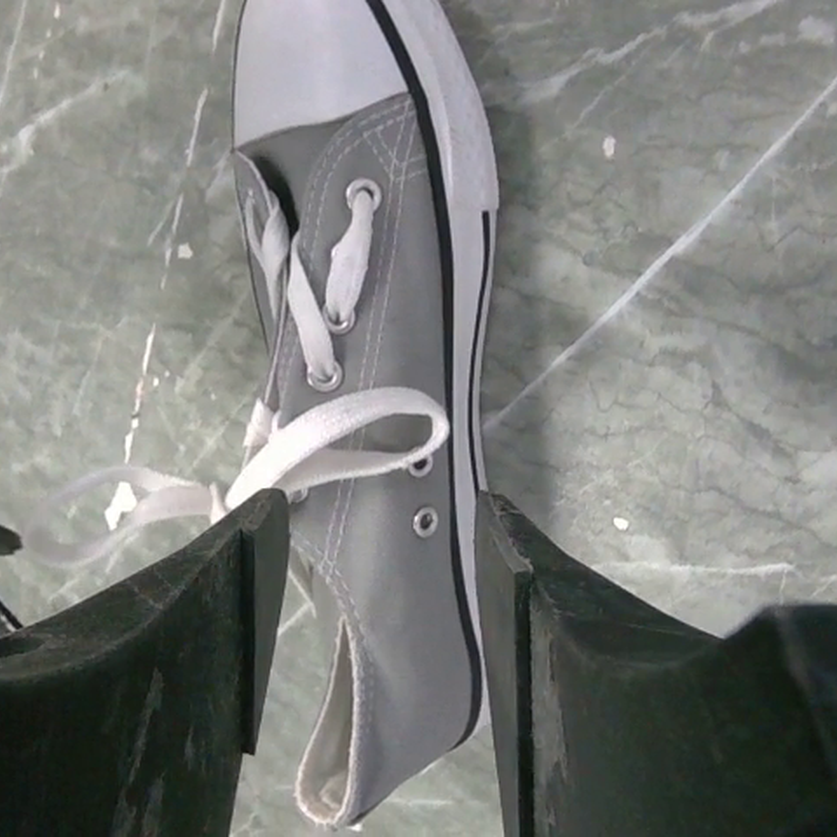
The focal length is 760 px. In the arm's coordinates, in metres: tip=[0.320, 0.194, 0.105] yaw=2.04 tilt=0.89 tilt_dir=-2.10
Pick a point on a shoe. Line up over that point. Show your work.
Shoe: pixel (361, 157)
Spot straight below the gripper: (570, 433)
Offset right in the picture: about -0.042 m
Offset up in the picture: about 0.077 m
Picture right, in the arm's axes = (cos(yaw), sin(yaw)) = (cos(2.04), sin(2.04)) = (-0.452, 0.892)
Picture up, in the arm's axes = (-sin(yaw), cos(yaw)) = (-0.892, -0.452)
Move = offset right * picture right + offset up * picture up = -0.042 * (-0.452, 0.892) + 0.077 * (-0.892, -0.452) = (-0.050, -0.072) m
Goal = tip + move = (0.320, 0.194) + (-0.050, -0.072) = (0.270, 0.122) m
Length of the move = sqrt((-0.050)^2 + (-0.072)^2) = 0.088 m
Lined up to begin with (within 0.02 m)? 0.088 >= 0.02, so no
